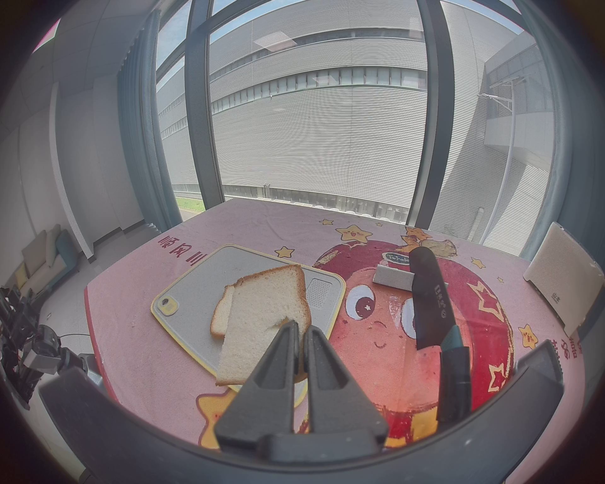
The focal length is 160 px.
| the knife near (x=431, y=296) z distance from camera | 15.8 centimeters |
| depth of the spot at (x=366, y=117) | 58.3 centimeters |
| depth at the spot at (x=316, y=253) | 30.9 centimeters |
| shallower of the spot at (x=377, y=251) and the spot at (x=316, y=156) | the spot at (x=377, y=251) |
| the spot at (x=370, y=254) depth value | 30.5 centimeters |
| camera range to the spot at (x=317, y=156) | 77.3 centimeters |
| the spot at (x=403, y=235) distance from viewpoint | 36.2 centimeters |
